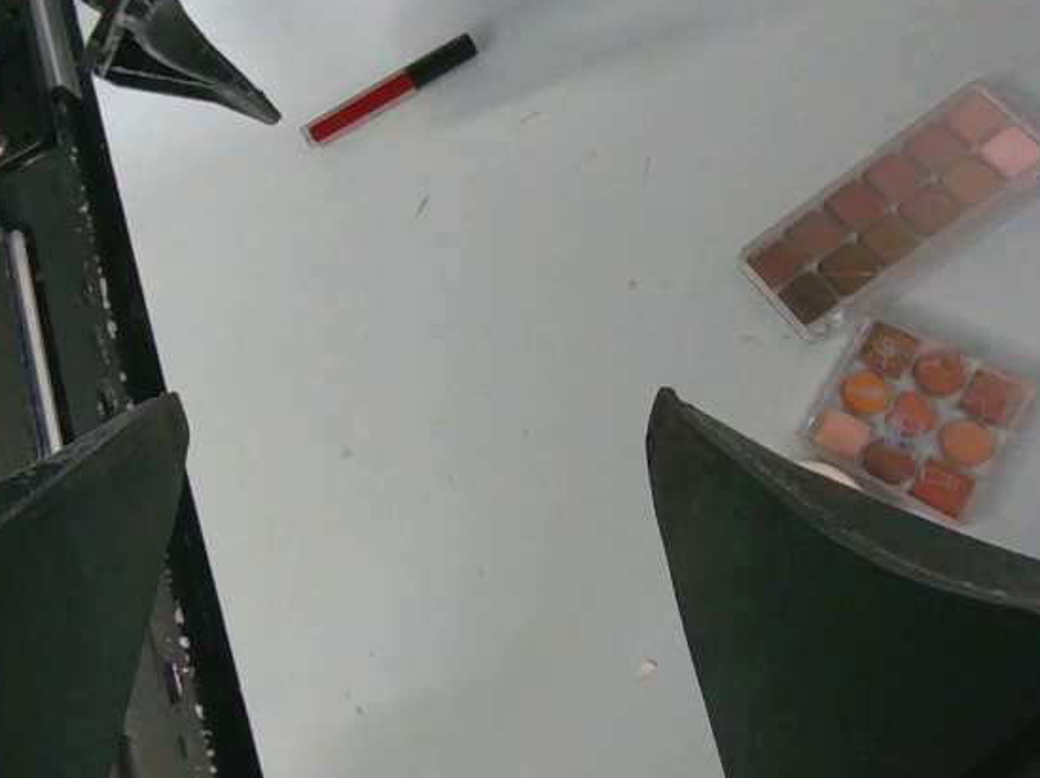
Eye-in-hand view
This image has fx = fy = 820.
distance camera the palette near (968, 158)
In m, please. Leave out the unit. 0.353
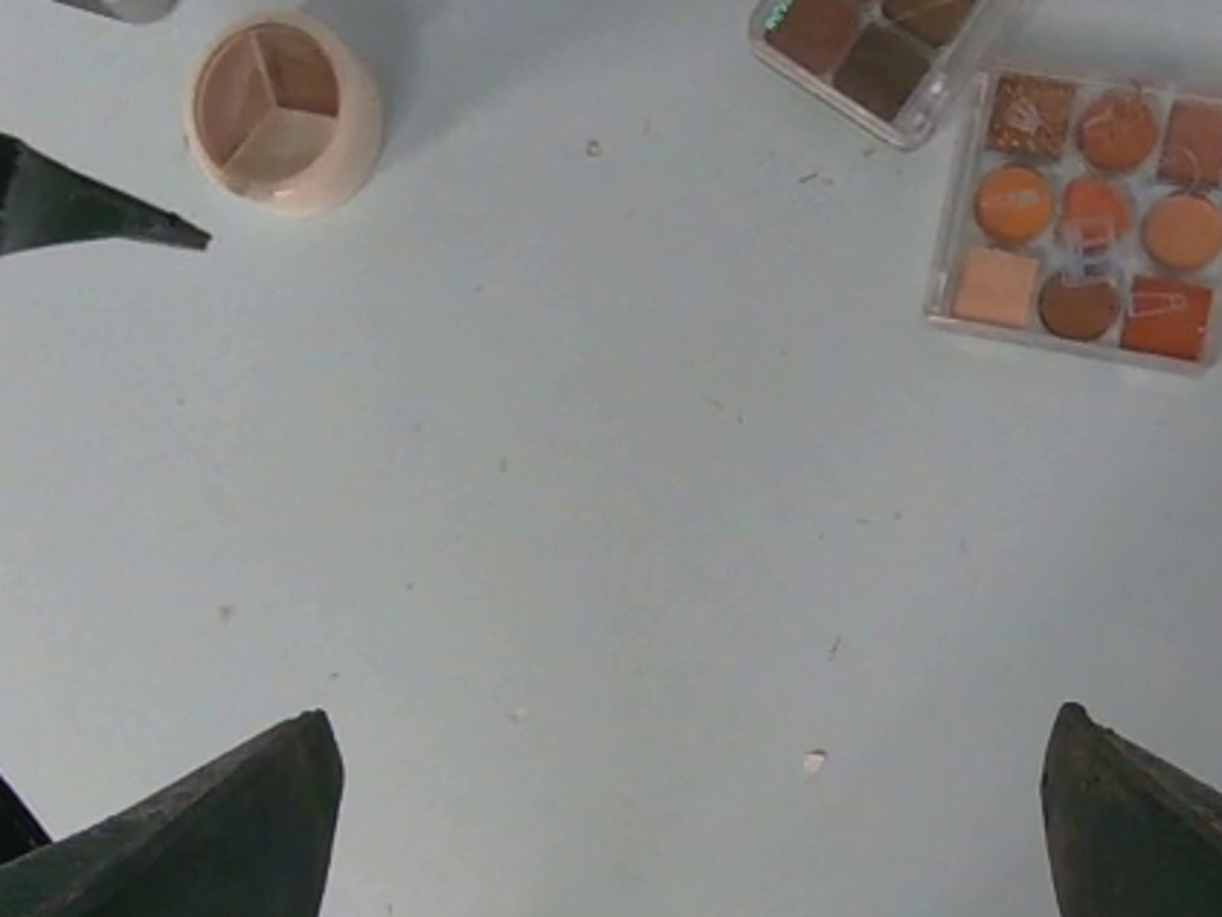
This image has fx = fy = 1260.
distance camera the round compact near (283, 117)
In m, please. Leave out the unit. 0.325
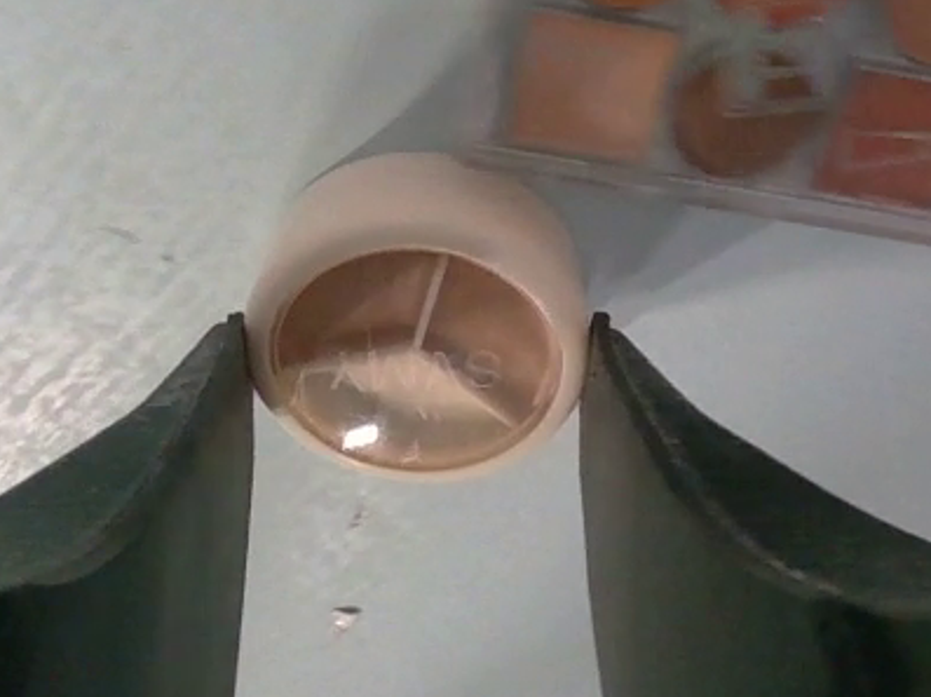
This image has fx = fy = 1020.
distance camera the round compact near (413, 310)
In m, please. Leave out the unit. 0.134
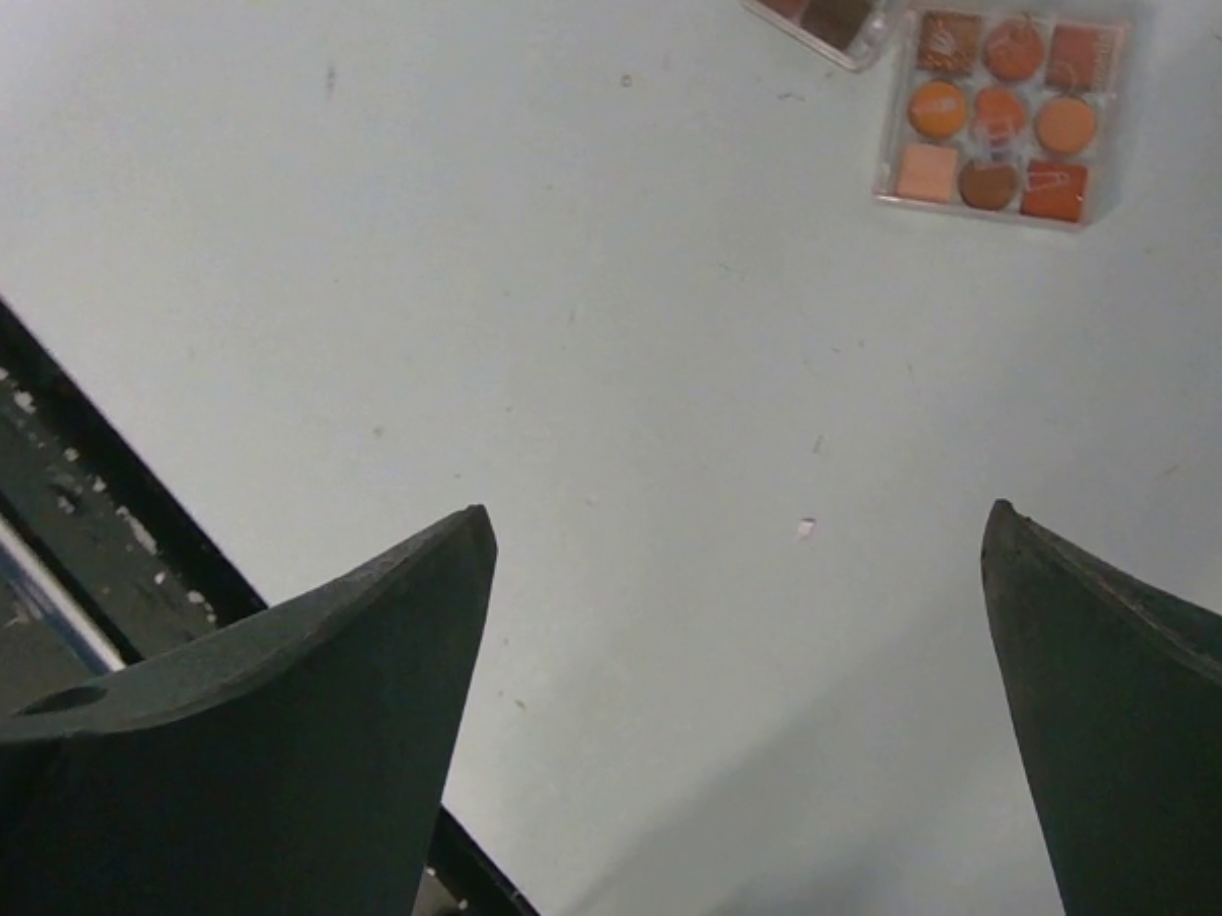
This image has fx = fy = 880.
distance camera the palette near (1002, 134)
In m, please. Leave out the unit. 0.279
